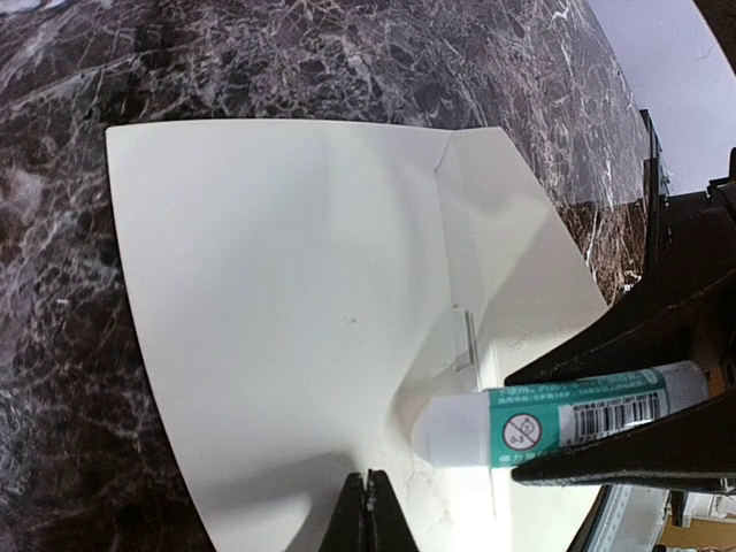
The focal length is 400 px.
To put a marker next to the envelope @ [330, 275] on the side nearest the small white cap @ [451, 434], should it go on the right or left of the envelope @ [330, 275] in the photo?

right

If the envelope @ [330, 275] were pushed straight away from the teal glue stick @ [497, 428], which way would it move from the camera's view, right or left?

left

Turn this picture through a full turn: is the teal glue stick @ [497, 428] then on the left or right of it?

right

